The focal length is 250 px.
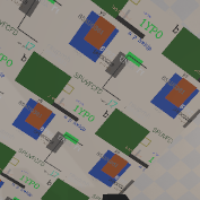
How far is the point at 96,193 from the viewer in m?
0.210

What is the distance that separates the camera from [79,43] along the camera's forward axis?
0.571 feet

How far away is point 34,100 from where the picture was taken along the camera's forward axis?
17.8 cm

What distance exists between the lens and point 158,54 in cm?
18.7

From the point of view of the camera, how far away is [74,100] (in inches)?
7.26

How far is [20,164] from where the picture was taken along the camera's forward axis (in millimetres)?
190

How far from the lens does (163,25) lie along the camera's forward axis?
0.182 metres

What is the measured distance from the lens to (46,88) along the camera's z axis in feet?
0.584

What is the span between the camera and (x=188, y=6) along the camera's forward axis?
0.182 metres
